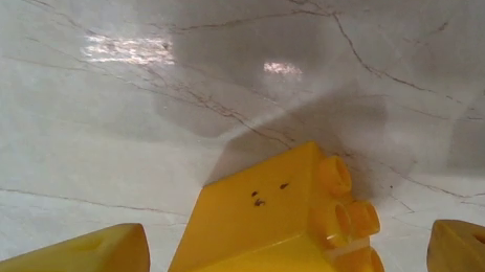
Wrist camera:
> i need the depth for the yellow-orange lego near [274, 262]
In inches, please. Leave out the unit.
3.3
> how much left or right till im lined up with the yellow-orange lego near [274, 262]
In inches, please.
0.1 to the left
